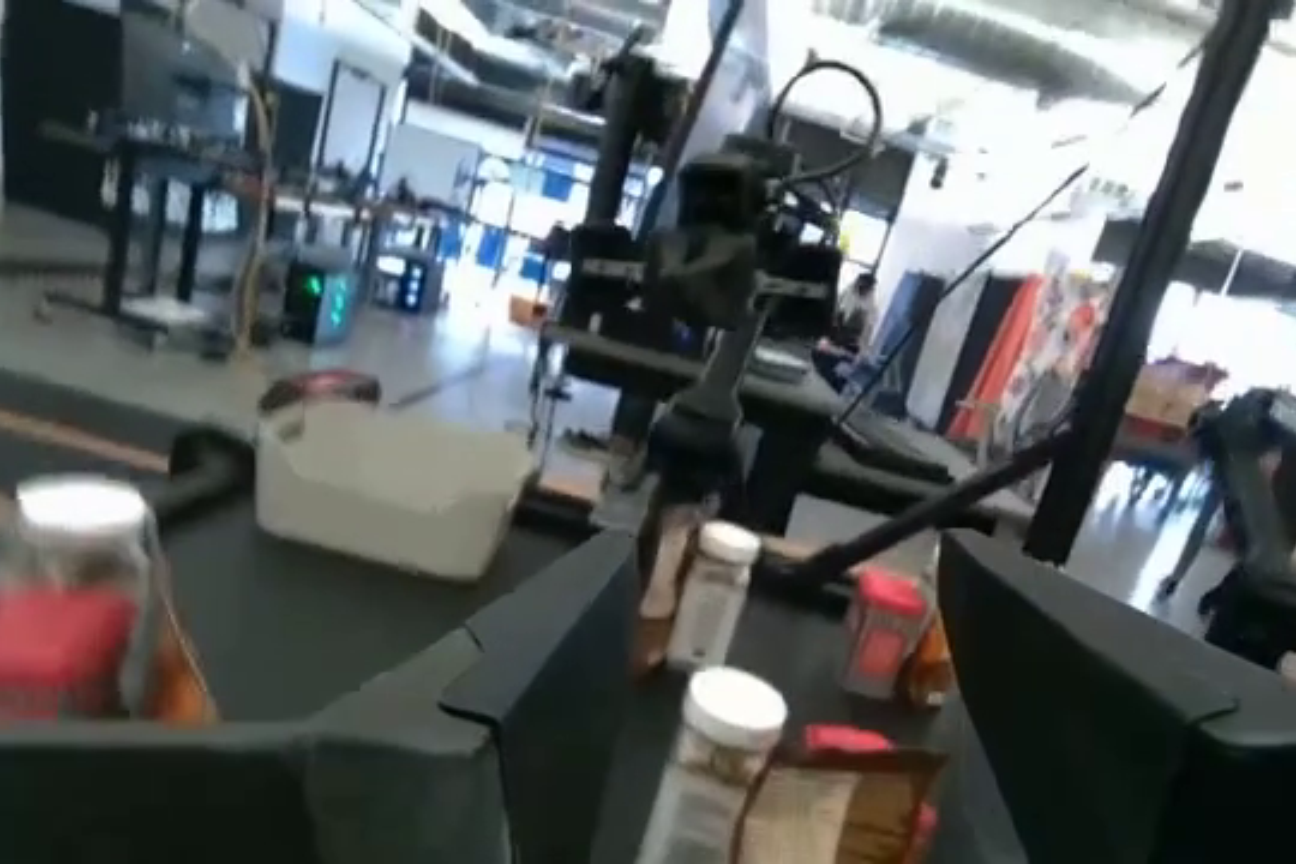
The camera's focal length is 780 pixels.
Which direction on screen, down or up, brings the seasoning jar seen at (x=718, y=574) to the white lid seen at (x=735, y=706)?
down
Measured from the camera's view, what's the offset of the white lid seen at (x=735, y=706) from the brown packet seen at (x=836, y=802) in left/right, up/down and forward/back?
40 mm left, 32 mm up and 23 mm forward
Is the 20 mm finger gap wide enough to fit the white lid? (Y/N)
N
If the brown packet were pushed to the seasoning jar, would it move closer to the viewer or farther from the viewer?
farther
